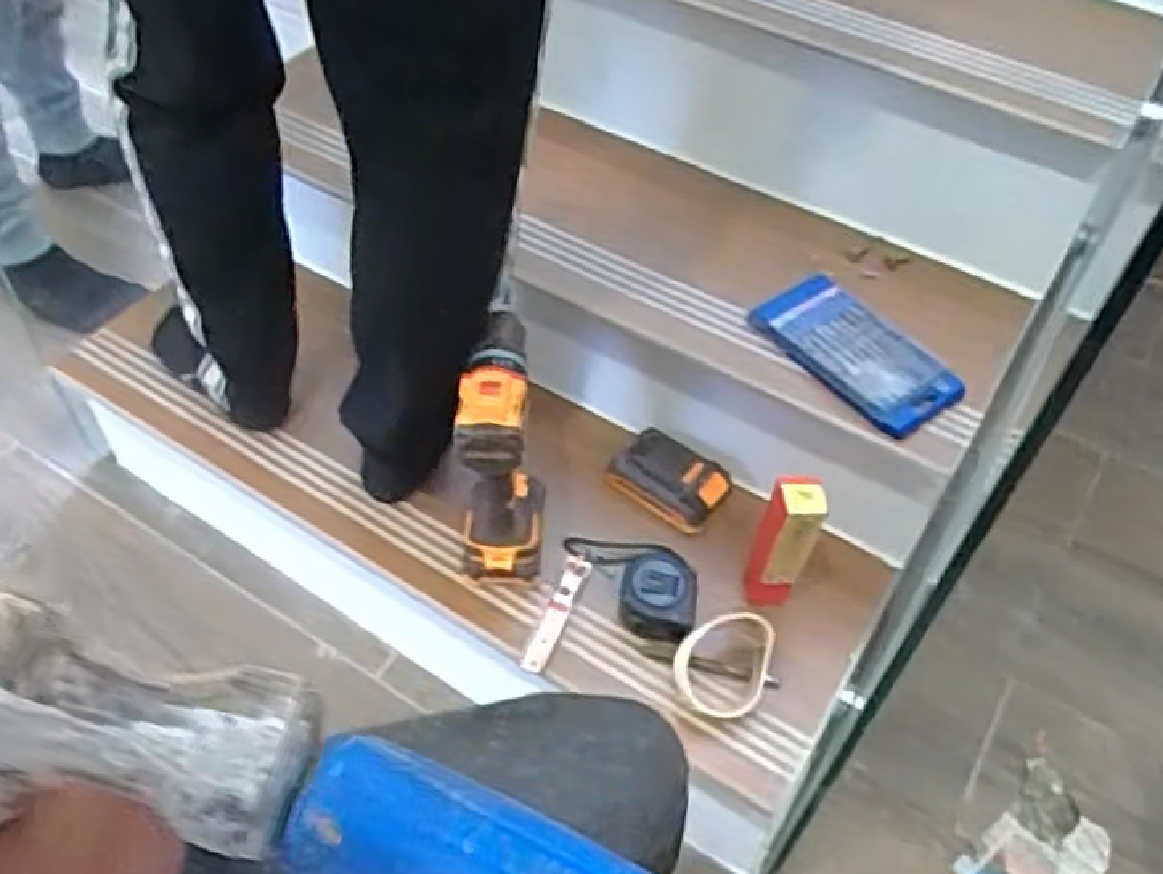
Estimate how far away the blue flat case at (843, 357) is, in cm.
95.3
